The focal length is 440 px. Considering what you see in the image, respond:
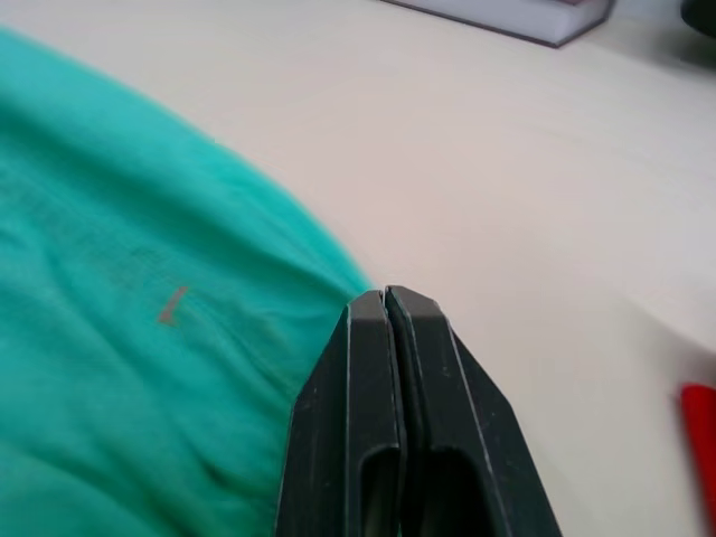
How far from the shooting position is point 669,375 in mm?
127

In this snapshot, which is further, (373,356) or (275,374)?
(275,374)

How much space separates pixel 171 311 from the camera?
10.8 cm

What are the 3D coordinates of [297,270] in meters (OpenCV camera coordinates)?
(-0.016, 0.001, 0.113)

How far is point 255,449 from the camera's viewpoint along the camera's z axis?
0.275 feet

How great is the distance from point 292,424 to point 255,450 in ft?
0.10

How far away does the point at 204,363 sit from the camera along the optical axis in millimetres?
98

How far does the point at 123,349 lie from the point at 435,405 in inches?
3.00

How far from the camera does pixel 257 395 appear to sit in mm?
92

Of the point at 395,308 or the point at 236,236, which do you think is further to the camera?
the point at 236,236

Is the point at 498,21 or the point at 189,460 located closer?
the point at 189,460

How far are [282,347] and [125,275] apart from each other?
0.05 metres

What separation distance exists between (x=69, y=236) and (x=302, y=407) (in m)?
0.10

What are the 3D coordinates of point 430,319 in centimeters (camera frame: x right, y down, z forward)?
(1.2, 0.9, 7.4)

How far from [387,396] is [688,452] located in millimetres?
97

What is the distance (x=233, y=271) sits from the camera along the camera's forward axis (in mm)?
116

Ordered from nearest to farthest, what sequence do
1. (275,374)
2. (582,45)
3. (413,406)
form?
(413,406) → (275,374) → (582,45)

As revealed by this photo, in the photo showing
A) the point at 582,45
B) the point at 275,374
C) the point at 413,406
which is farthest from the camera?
the point at 582,45

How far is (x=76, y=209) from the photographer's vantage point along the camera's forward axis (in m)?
0.13

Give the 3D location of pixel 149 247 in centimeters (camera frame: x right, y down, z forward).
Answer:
(-6.0, -0.5, 12.3)

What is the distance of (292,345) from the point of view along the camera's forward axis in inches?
3.92

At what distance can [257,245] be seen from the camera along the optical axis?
11.8cm
